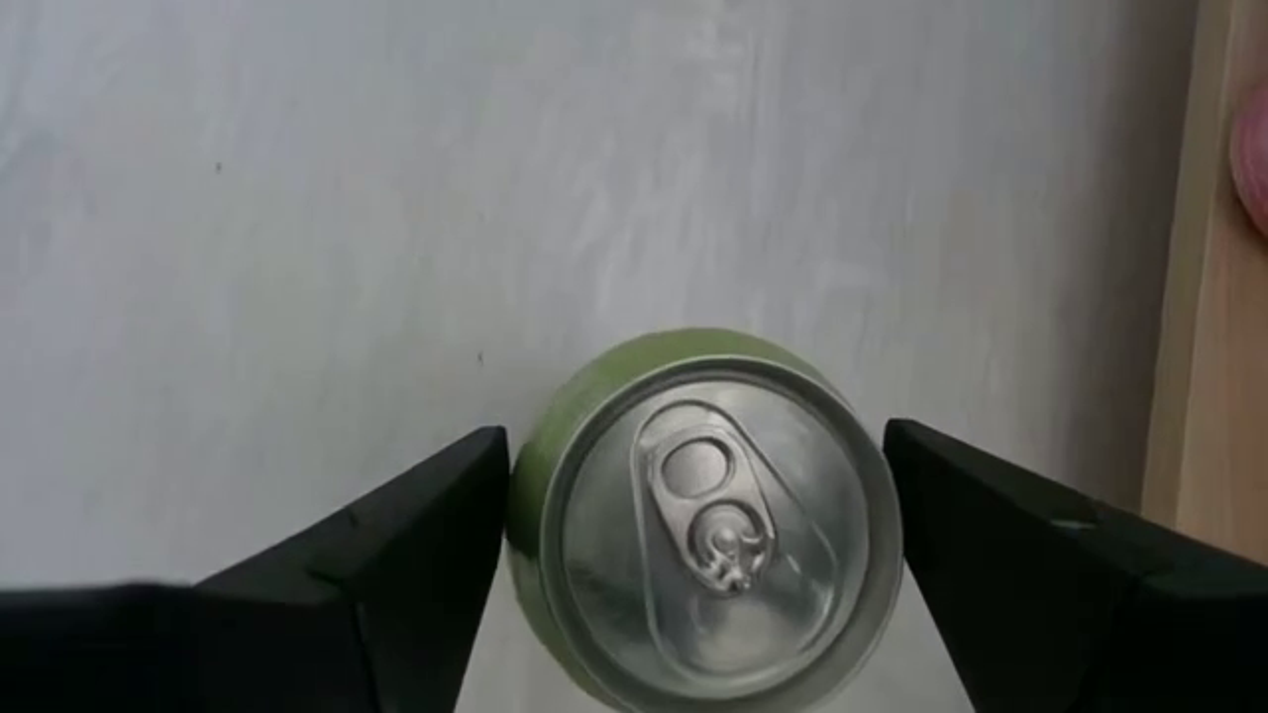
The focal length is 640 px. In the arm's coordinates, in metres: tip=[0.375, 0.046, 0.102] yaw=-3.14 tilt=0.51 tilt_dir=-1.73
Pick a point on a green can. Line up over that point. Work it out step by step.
Green can: at (704, 523)
Going straight down, the gripper lands at: (691, 464)
Error right in the picture ≈ -0.002 m
Error up in the picture ≈ -0.008 m
Picture right, in the arm's axes = (cos(yaw), sin(yaw)) = (cos(-3.14), sin(-3.14)) = (-1.000, -0.002)
Picture up, in the arm's axes = (-sin(yaw), cos(yaw)) = (0.002, -1.000)
Move = error right · picture right + error up · picture up = -0.002 · (-1.000, -0.002) + (-0.008) · (0.002, -1.000) = (0.002, 0.008) m
New position = tip + move = (0.375, 0.046) + (0.002, 0.008) = (0.377, 0.054) m
Length of the move = √(0.002² + 0.008²) = 0.008 m
Lined up to begin with (within 0.02 m)? 0.008 < 0.02, so yes
